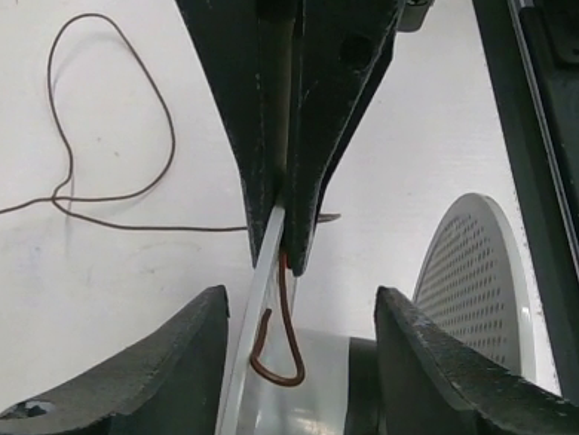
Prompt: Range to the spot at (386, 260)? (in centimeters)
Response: About 35.1 centimeters

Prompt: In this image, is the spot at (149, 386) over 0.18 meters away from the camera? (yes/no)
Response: No

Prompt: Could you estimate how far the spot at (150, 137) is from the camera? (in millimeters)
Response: About 384 millimeters

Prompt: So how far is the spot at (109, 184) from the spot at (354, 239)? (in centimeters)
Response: About 15.6 centimeters

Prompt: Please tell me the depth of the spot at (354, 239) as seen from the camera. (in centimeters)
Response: About 35.6 centimeters

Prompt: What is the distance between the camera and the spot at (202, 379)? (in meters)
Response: About 0.110 meters

